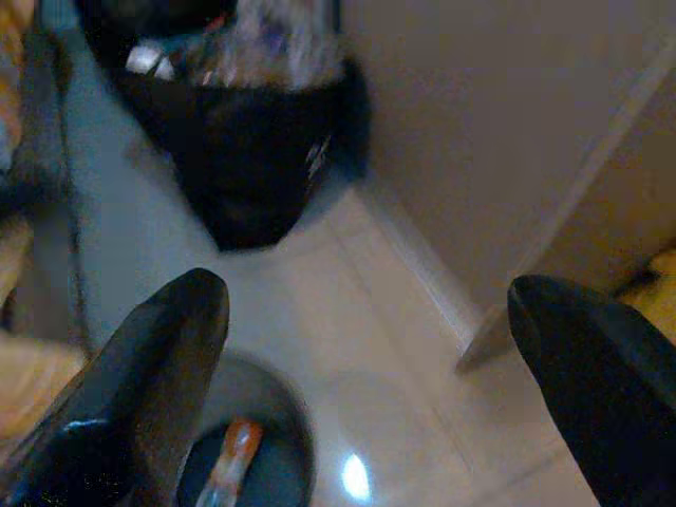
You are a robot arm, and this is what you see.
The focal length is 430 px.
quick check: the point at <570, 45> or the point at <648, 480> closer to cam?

the point at <648, 480>

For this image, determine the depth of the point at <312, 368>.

750 mm

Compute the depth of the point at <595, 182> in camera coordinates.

391 mm

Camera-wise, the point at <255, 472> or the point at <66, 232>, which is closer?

the point at <255, 472>

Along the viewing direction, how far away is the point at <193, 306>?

80 mm

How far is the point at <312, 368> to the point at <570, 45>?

589 mm

